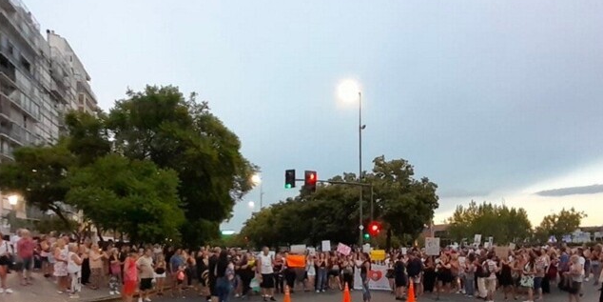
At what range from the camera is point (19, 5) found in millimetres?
74996

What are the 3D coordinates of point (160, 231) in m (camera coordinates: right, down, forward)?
(-6.09, 3.49, 28.68)

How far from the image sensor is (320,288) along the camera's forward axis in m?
26.9

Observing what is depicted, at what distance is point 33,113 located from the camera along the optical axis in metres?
77.8

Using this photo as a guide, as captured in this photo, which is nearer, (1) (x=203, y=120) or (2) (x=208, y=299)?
(2) (x=208, y=299)

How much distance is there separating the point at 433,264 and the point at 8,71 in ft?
192

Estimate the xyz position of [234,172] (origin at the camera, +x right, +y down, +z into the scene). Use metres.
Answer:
(-3.82, 1.25, 37.89)

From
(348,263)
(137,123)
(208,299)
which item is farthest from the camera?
(137,123)

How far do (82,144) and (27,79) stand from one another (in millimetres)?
42795

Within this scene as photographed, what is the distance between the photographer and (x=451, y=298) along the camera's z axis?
910 inches

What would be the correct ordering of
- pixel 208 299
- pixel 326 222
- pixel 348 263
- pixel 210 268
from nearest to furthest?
pixel 210 268, pixel 208 299, pixel 348 263, pixel 326 222

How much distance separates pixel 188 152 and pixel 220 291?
18977mm

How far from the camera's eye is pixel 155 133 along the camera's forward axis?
35.5 metres

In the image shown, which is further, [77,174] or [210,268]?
[77,174]

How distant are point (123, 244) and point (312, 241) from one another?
36.0 meters

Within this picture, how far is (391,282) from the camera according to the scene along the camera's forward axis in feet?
89.6

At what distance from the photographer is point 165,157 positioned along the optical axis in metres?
36.0

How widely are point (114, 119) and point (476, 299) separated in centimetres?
2234

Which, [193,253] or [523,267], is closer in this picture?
[523,267]

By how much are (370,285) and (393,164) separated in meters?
31.7

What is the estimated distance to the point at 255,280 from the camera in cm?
2461

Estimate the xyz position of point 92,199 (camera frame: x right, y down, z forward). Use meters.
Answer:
(-8.94, 2.08, 28.49)

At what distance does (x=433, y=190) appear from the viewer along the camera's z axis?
57476 mm
